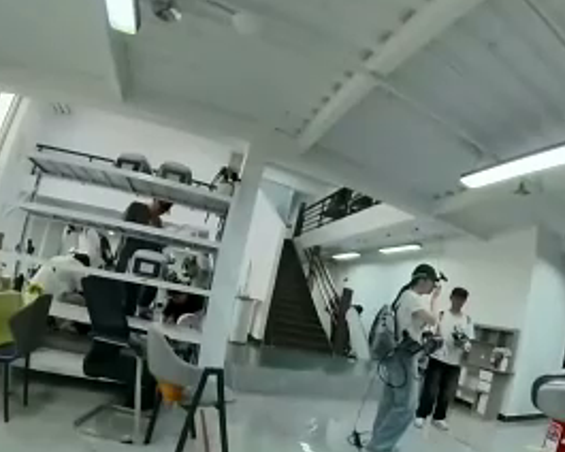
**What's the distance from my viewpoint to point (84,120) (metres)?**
6.601 metres

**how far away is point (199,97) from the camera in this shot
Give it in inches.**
133.5 inches

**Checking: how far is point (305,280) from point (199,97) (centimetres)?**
453.0 centimetres

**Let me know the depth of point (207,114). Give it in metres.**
3.534 metres

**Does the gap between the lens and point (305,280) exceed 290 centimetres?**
yep

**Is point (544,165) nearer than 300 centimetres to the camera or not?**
yep

